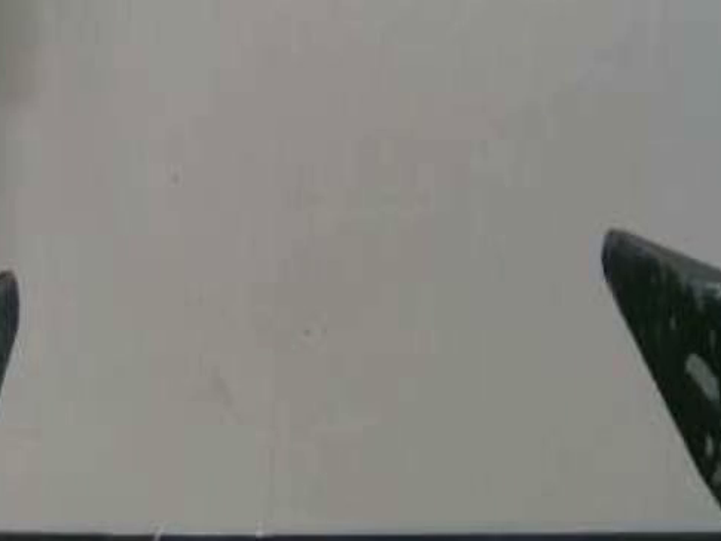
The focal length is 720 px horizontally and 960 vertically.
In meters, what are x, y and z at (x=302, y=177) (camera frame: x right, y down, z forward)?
(-0.040, -0.046, 0.472)

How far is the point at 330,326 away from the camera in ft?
1.693

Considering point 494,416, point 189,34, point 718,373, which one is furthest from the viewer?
point 494,416

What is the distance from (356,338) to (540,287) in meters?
0.131

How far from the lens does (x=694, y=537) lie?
619 millimetres

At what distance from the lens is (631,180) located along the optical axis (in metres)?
0.508

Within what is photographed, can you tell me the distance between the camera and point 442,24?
0.449m

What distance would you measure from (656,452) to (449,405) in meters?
0.167

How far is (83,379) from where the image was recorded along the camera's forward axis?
0.502 metres

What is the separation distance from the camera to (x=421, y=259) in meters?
0.507

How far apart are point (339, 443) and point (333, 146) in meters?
0.180

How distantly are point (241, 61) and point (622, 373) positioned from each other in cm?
32.9

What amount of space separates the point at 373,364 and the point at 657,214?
0.207m

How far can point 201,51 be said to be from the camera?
1.412 ft

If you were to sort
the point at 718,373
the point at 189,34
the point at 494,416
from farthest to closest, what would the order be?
the point at 494,416, the point at 189,34, the point at 718,373

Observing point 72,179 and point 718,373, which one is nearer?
point 718,373

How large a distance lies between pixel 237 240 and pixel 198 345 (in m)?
0.068

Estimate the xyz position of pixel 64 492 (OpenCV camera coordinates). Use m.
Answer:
(-0.227, 0.128, 0.536)

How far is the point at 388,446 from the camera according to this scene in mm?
561

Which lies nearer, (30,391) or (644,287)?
(644,287)

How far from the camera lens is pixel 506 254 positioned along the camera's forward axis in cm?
51.5

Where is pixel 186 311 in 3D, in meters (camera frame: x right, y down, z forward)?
(-0.122, 0.021, 0.495)

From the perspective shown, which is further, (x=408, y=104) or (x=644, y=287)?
(x=408, y=104)
